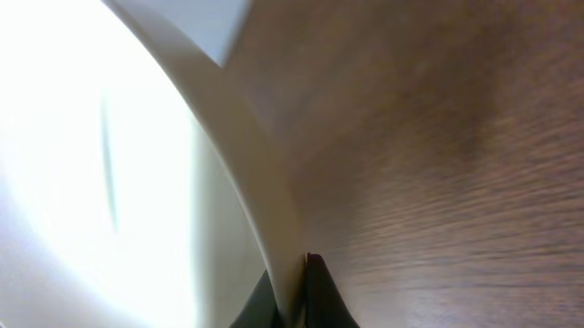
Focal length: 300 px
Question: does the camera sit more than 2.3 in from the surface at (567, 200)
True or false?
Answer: true

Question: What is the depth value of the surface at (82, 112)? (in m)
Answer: 0.135 m

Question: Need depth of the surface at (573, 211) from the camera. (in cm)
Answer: 10.4 cm

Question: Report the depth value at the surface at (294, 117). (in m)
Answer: 0.233 m

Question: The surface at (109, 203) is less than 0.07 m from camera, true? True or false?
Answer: false

